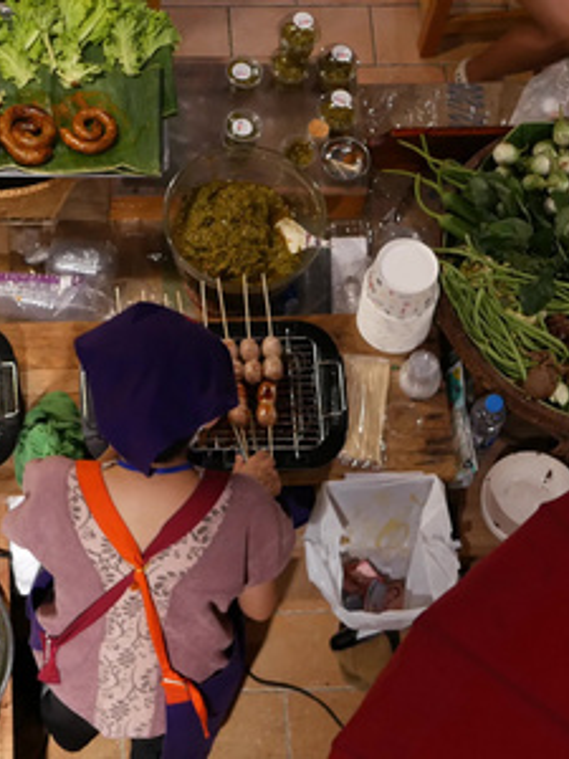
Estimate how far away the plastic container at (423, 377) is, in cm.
337.5
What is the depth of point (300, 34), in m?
3.78
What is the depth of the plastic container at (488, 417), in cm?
351.8
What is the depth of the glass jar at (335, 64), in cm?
378.9
